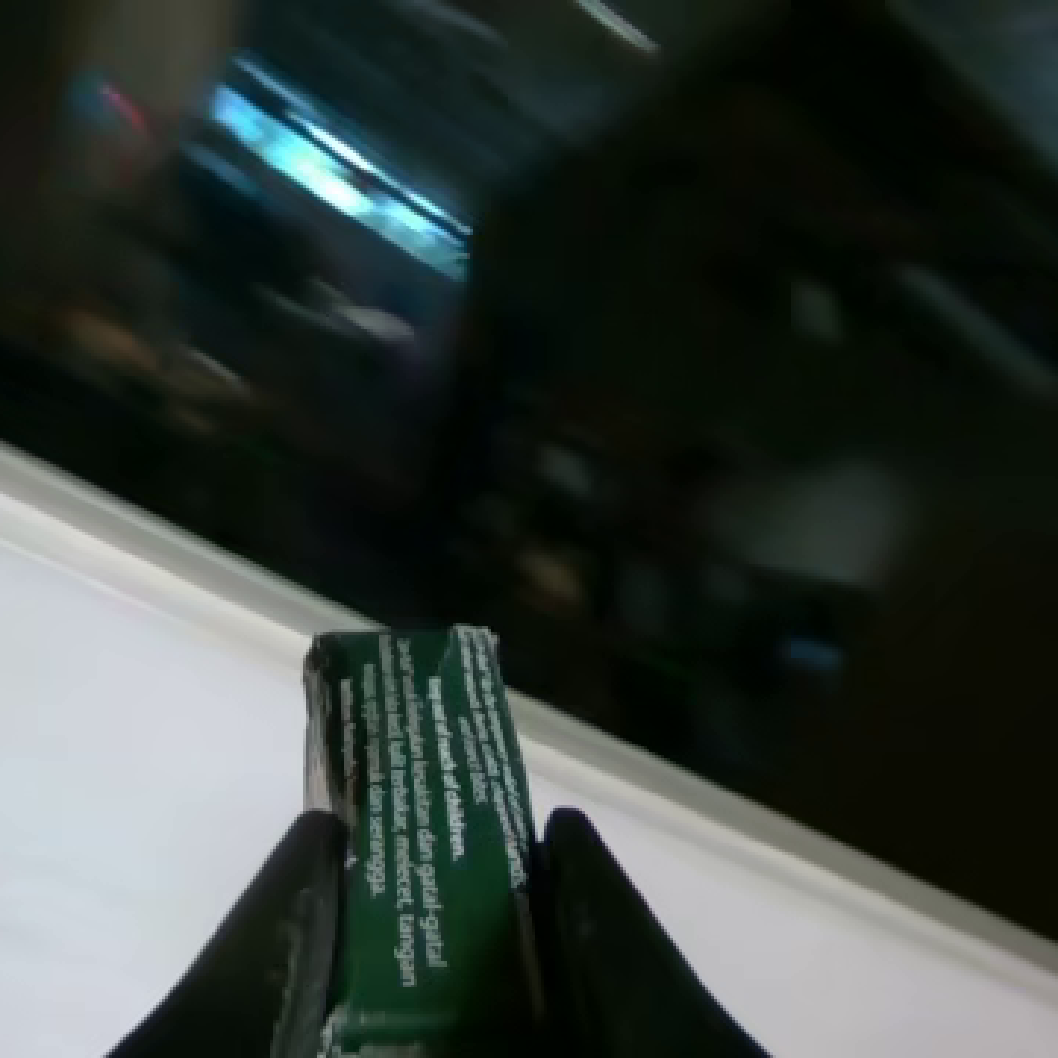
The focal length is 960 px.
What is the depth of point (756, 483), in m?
1.08
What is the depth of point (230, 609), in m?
0.39
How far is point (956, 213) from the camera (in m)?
1.31
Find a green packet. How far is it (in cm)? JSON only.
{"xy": [404, 803], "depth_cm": 8.3}
